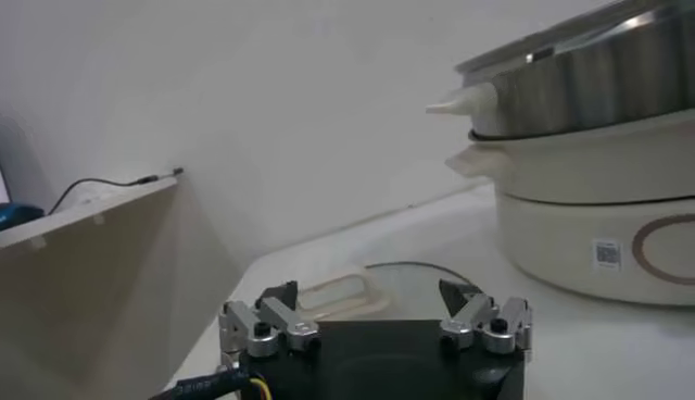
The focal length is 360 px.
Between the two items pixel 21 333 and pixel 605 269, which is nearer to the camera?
pixel 605 269

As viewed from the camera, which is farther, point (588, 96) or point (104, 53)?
point (104, 53)

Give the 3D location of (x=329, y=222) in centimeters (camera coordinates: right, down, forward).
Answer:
(-4.3, 3.8, 72.3)

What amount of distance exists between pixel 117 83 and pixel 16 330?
24.59 inches

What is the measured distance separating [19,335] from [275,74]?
836mm

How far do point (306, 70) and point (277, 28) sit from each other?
8.7cm

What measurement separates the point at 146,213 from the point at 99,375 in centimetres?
43.0

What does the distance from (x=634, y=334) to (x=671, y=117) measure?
0.15m

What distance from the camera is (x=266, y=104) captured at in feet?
2.19

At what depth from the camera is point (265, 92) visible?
663 millimetres

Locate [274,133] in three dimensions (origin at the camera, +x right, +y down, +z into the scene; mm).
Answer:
(-147, -134, 682)

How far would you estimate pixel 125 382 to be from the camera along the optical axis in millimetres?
833

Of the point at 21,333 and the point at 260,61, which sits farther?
the point at 21,333

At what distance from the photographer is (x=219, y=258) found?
0.75 m

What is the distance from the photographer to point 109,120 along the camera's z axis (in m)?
0.69

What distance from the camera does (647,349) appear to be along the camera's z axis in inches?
9.24

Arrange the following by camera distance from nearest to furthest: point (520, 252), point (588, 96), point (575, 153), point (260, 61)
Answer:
point (588, 96) → point (575, 153) → point (520, 252) → point (260, 61)

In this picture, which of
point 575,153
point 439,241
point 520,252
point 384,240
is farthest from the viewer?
point 384,240

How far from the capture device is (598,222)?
26.0 centimetres

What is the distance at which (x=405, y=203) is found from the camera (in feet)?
2.33

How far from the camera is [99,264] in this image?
760 millimetres

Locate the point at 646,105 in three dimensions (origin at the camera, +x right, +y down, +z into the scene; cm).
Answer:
(18.2, -6.0, 21.7)

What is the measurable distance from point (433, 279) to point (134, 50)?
26.05 inches
